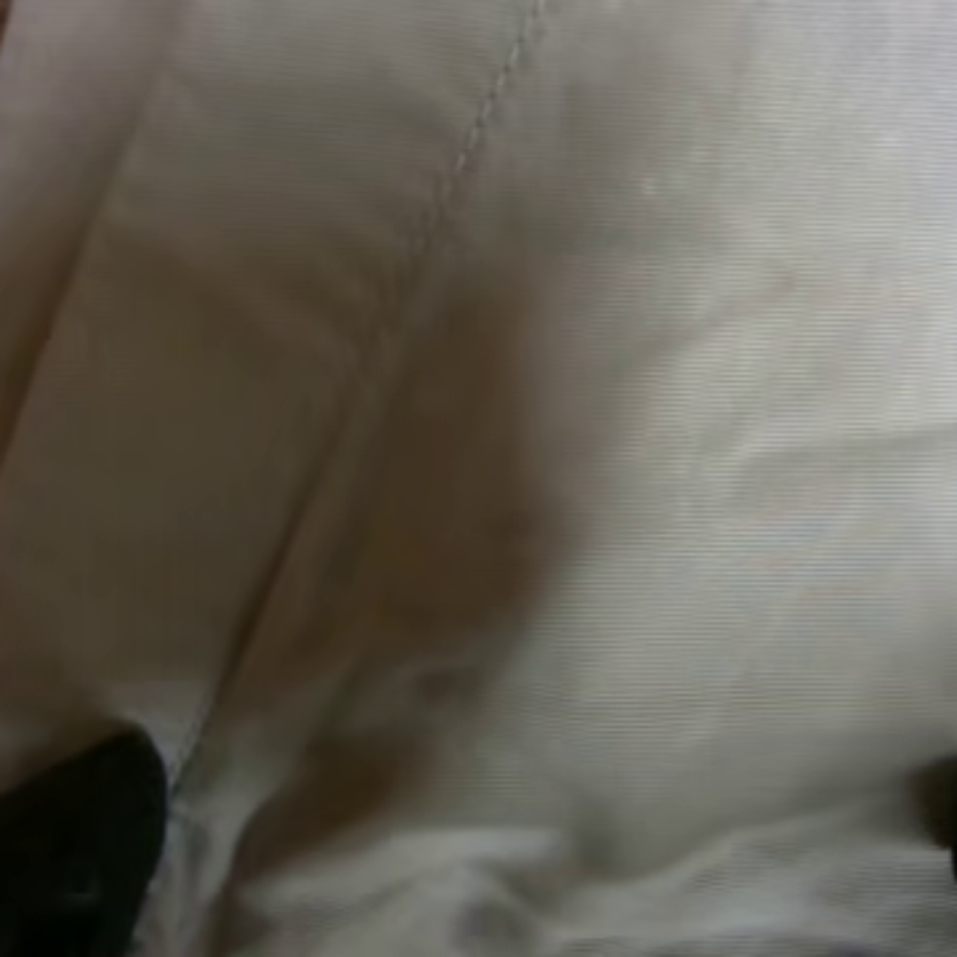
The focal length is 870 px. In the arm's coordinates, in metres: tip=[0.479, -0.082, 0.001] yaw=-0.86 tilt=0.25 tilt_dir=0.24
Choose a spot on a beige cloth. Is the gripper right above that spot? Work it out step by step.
Beige cloth: pixel (652, 413)
Going straight down, the gripper lands at: (554, 786)
Error right in the image ≈ 0.010 m
Error up in the image ≈ 0.042 m
Image right, in the arm's axes = (cos(yaw), sin(yaw)) = (cos(-0.86), sin(-0.86)) = (0.652, -0.758)
Image up, in the arm's axes = (-sin(yaw), cos(yaw)) = (0.758, 0.652)
Move = error right × image right + error up × image up = 0.010 × (0.652, -0.758) + 0.042 × (0.758, 0.652) = (0.038, 0.020) m
New position = tip + move = (0.479, -0.082) + (0.038, 0.020) = (0.517, -0.062) m
Distance to move = √(0.038² + 0.020²) = 0.043 m
Lined up (within 0.02 m)? 0.043 ≥ 0.02, so no
